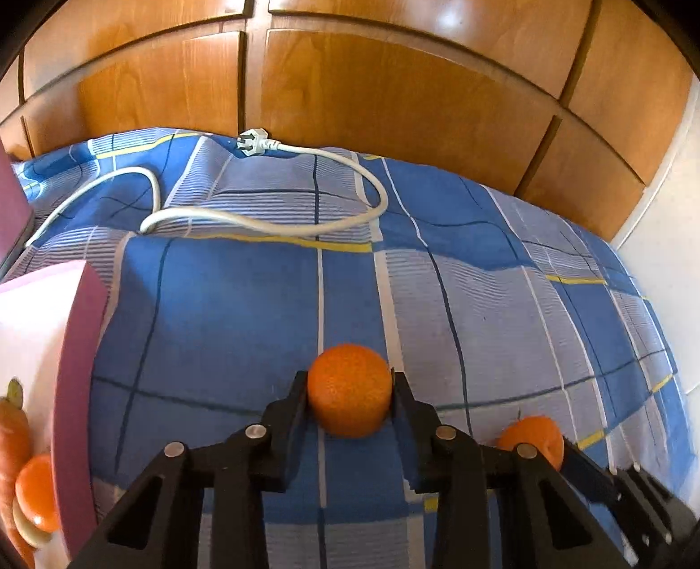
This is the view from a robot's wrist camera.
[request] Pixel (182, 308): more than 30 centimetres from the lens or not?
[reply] nope
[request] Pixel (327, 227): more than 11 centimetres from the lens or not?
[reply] yep
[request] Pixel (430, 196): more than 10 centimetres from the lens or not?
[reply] yep
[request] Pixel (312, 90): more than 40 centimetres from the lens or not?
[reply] nope
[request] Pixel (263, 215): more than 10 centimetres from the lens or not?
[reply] yep
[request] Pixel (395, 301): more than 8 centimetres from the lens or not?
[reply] yep
